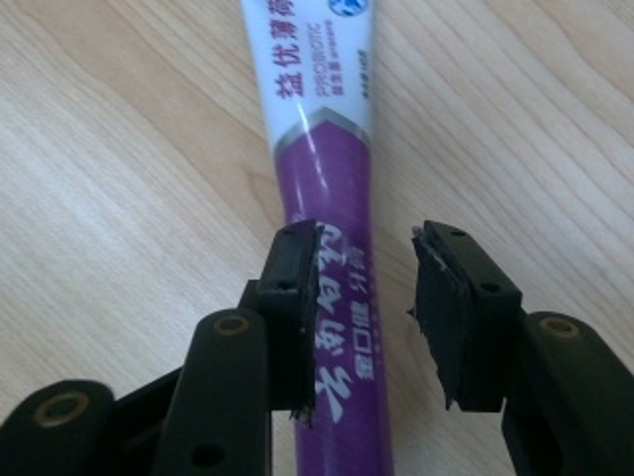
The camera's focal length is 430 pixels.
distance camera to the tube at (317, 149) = 125 mm
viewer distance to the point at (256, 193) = 148 mm
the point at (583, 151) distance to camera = 148 mm
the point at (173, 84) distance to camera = 149 mm
